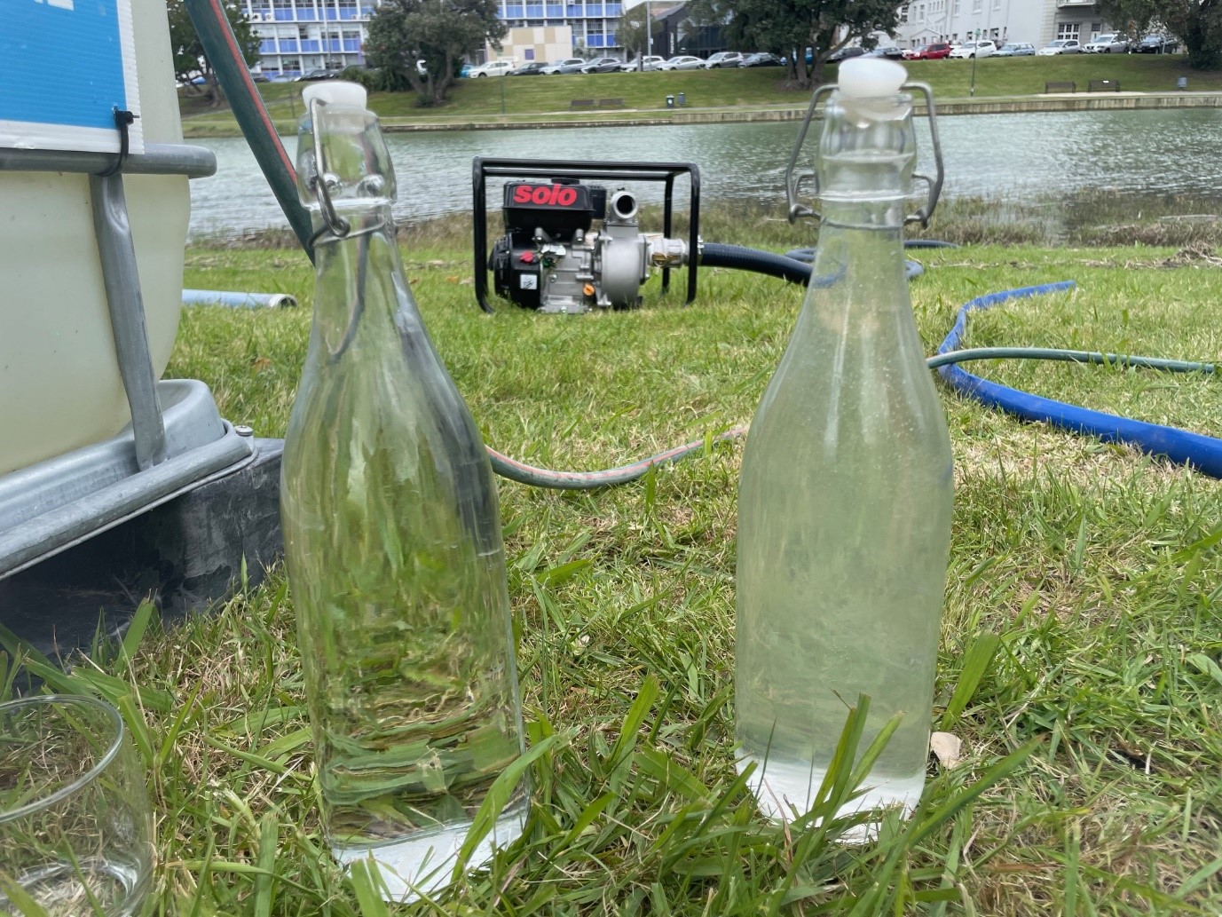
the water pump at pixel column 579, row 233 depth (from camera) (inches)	85.8
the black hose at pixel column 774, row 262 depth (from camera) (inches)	85.2
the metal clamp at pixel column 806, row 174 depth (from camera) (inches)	18.7
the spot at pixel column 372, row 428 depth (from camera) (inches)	19.2
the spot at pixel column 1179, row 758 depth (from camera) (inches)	24.1
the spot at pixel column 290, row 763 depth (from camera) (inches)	24.4
